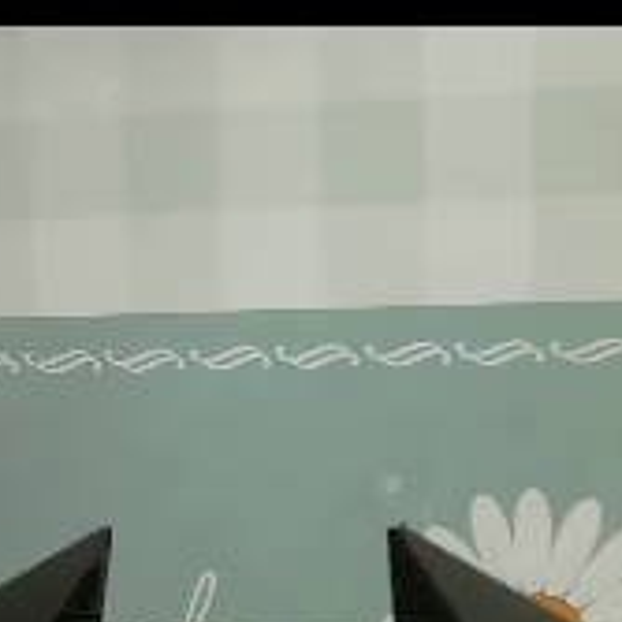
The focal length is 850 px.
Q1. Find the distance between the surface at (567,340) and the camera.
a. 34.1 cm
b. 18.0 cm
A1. a.

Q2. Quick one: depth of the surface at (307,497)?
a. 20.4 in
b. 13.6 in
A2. b.

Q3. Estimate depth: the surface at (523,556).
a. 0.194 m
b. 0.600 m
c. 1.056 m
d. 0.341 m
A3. d.

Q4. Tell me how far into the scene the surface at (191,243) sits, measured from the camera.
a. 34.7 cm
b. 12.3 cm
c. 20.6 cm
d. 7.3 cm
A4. a.

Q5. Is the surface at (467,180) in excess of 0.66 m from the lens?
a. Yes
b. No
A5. b.

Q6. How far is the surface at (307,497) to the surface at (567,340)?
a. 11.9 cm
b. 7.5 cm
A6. a.

